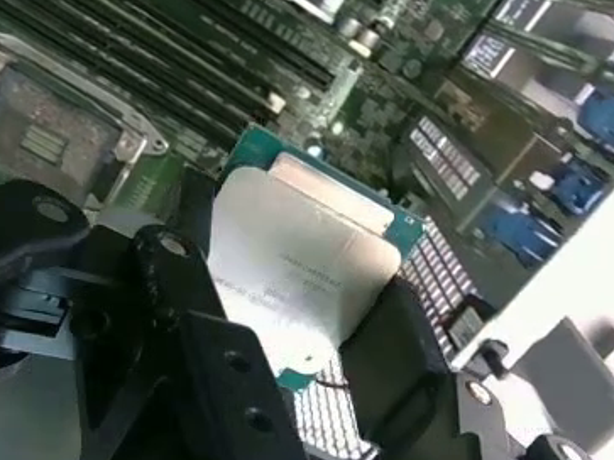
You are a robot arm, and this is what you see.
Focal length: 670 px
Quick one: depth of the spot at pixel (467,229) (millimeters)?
235 millimeters
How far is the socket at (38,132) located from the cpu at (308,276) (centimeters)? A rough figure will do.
22 centimeters
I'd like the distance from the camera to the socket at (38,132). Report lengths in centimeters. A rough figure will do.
32 centimeters
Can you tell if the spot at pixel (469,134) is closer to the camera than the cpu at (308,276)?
no
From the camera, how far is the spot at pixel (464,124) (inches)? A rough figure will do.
11 inches
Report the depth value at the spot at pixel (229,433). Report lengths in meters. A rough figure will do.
0.07 meters
